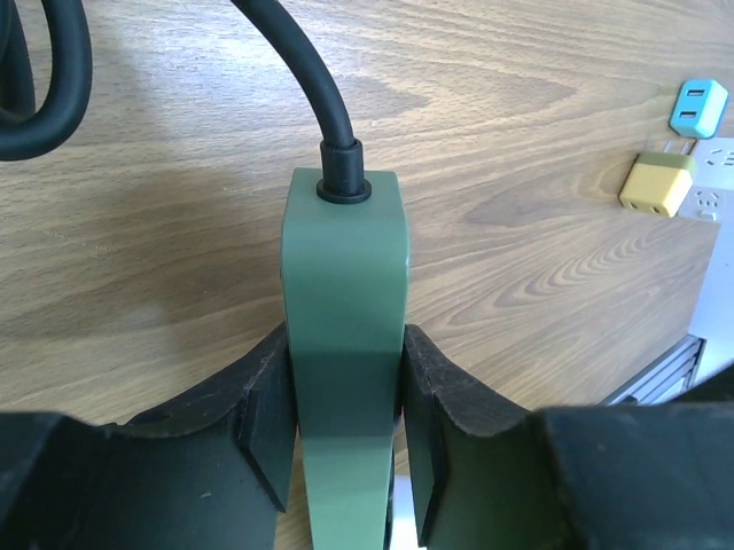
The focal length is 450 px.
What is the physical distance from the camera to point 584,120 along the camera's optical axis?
307 millimetres

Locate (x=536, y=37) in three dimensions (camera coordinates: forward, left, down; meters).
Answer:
(0.251, -0.094, -0.138)

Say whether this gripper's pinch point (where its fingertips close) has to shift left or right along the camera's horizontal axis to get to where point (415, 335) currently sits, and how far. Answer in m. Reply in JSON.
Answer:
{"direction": "right", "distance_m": 0.019}

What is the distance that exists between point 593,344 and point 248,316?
1.229 feet

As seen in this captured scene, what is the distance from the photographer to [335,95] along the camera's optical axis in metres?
0.090

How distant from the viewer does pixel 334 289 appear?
9.6 centimetres

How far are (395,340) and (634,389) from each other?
1.927 feet

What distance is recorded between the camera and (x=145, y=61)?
14.0 cm

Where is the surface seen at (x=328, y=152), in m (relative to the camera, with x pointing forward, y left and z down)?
(0.095, 0.009, -0.027)

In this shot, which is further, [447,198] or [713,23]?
[713,23]

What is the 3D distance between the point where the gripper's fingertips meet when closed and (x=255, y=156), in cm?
7.8

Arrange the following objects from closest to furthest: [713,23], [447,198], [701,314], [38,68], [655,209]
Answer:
[38,68], [447,198], [655,209], [713,23], [701,314]

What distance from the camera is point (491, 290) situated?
0.982 feet

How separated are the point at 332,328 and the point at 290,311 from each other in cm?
1.0

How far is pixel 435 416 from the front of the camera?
81 millimetres

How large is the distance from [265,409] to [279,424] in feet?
0.055

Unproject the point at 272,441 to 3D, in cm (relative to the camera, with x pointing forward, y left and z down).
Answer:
(10.2, 2.2, 3.7)

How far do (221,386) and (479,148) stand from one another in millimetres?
206

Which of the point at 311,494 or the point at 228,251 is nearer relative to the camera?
the point at 311,494

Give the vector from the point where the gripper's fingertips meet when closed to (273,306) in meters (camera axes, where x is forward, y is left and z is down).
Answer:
(0.048, 0.037, -0.005)

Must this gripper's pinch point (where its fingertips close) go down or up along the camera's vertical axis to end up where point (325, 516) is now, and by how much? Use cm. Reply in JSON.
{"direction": "down", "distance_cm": 6.4}

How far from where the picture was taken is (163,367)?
0.174m

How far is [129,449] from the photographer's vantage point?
0.044 meters

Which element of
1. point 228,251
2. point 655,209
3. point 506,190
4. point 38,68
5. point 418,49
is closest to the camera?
point 38,68

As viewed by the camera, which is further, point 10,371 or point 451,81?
point 451,81

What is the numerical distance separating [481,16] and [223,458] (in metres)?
0.233

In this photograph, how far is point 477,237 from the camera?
0.273m
